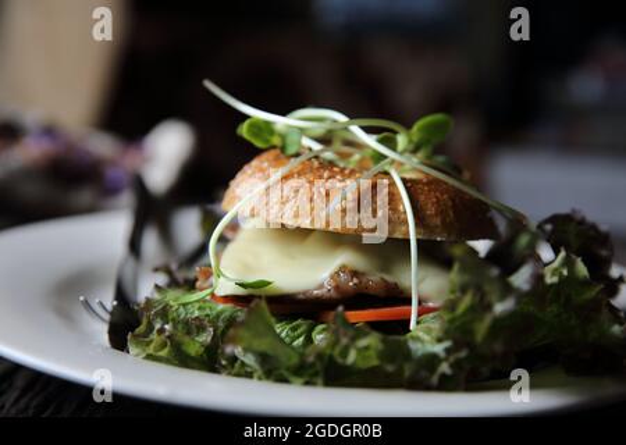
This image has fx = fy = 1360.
Question: Quick question, how long is the sesame seed bun at [328, 182]? Roughly is fine. Answer in a sentence.
Answer: It comes to about 100 mm.

Question: What's the overall length of the melted cheese at [322, 262]? Roughly is fine. Tell me briefly.
Answer: around 86 mm

Question: Say the depth of the tomato slice at [379, 313]. Roughly is fine. Answer in a sentence.
Answer: The camera is 503 mm from the tomato slice at [379, 313].

